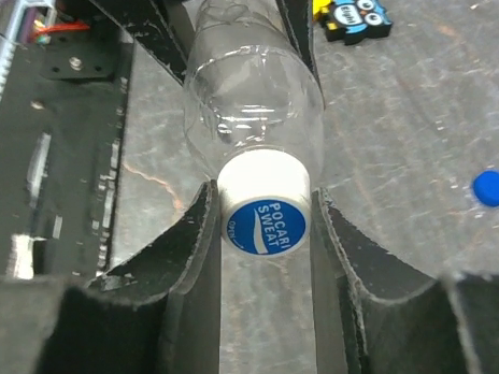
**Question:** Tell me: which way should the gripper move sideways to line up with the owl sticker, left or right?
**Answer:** right

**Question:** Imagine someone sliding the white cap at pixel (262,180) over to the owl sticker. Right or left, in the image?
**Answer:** right

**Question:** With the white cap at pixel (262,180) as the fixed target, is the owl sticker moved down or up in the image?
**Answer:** down

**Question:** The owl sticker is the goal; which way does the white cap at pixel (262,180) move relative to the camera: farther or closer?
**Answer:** farther

